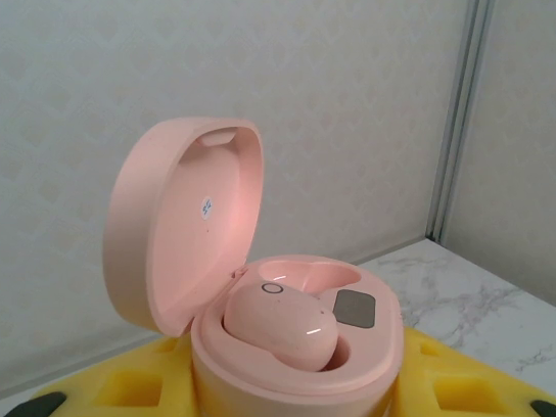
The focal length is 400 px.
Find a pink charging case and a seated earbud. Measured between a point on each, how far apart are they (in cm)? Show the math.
Pink charging case: at (183, 217), depth ≈ 8.0 cm
Seated earbud: at (276, 318), depth ≈ 6.7 cm
Offset in the image plane ≈ 2.6 cm
Depth offset = 8.0 - 6.7 = 1.3 cm
Straight-line distance = √(offset in the image plane² + depth offset²) = √(2.6² + 1.3²) = 2.9 cm
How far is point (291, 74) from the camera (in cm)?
59.1
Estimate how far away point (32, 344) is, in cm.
54.8
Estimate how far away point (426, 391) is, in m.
0.06
